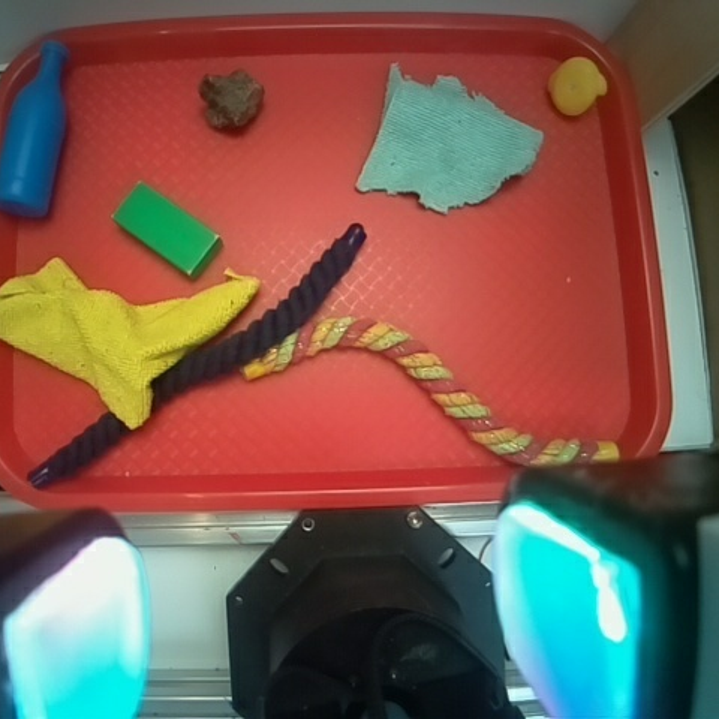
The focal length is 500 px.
Question: I'm about to grab the yellow toy. How wide is it? Measure in cm. Answer in JSON.
Answer: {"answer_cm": 3.7}

Question: So how far away from us is the yellow toy in this picture? Measure in cm. Answer in JSON.
Answer: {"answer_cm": 30.6}

